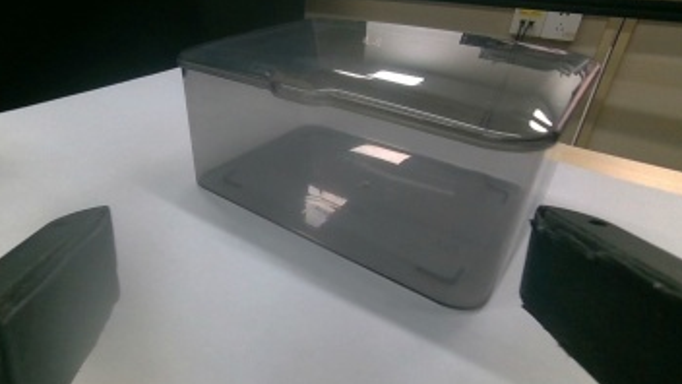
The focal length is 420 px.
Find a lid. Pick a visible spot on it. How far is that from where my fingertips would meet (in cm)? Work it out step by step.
Where the fingertips would meet: at (313, 216), depth ≈ 11.2 cm
Lid: at (479, 90), depth ≈ 20.3 cm
Forward = object depth - fingertip depth = 20.3 - 11.2 = 9.1 cm
Right of the fingertips ≈ 8.8 cm
Down from the fingertips ≈ -5.6 cm
Total distance = √(forward² + right² + down²) = √(9.1² + 8.8² + (-5.6)²) = 13.8 cm
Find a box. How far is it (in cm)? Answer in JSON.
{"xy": [376, 128], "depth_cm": 20.6}
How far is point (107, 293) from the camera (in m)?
0.08
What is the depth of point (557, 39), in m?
1.21
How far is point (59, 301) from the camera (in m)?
0.07
